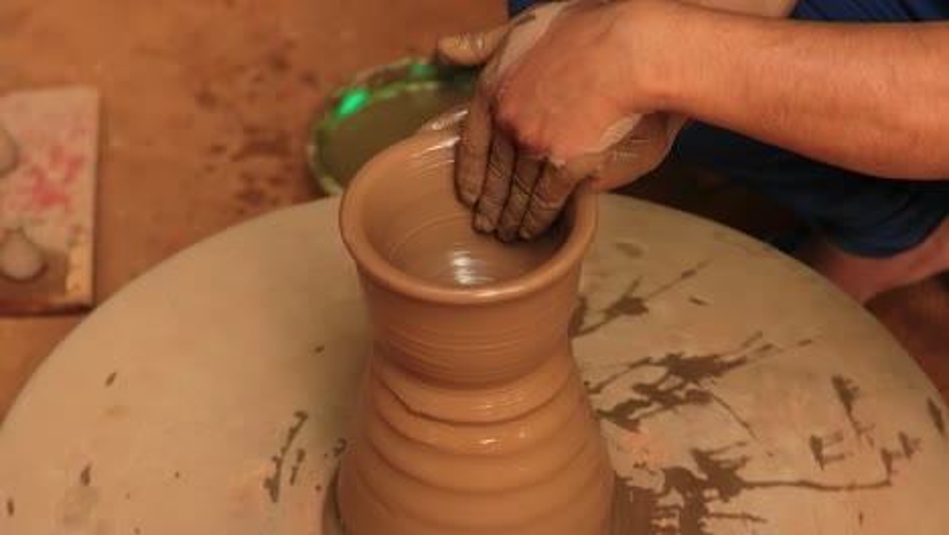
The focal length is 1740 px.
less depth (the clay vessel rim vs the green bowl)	The clay vessel rim
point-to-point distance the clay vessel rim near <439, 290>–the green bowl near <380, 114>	0.93 metres
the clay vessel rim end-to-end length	0.14 metres
